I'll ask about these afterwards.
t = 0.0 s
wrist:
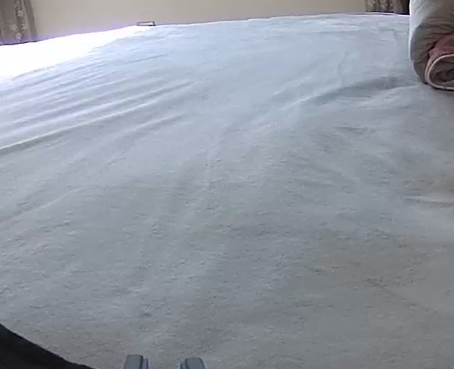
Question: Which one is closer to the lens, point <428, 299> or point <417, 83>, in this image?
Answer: Point <428, 299>

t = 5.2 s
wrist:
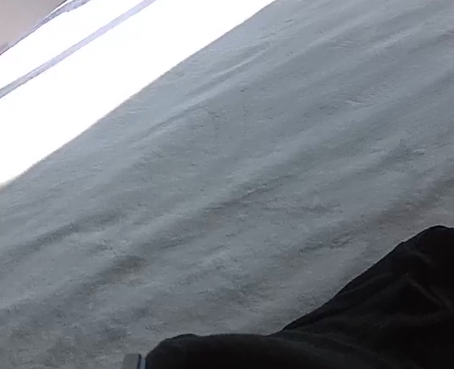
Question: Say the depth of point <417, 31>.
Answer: 45.9cm

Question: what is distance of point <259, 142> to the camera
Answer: 40.6cm

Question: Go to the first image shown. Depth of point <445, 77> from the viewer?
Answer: 52.8cm

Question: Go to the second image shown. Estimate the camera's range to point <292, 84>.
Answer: 45.8cm

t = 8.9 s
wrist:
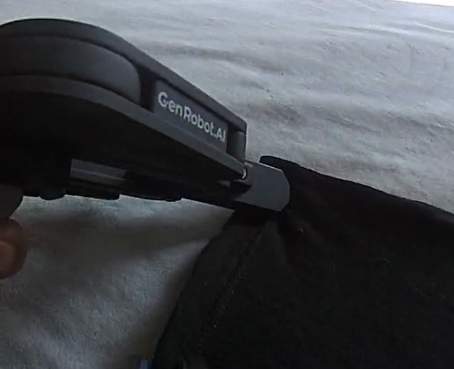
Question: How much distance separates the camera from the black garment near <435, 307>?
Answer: 17.3cm

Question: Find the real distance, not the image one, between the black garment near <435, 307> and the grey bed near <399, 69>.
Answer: 22.8cm

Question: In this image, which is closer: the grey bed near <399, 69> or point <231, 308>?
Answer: Point <231, 308>

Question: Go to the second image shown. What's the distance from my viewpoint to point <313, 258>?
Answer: 29.6cm

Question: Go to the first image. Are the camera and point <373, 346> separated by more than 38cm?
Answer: No

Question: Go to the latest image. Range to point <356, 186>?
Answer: 22.1cm

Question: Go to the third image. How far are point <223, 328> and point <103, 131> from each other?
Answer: 7.4cm

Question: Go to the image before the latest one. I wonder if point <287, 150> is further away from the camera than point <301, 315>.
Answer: Yes

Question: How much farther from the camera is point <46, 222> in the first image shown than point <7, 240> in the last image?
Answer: 16.7cm

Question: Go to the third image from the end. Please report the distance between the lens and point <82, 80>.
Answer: 61.9cm

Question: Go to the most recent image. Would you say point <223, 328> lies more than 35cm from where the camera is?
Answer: No

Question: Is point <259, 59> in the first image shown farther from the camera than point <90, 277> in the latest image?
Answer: Yes

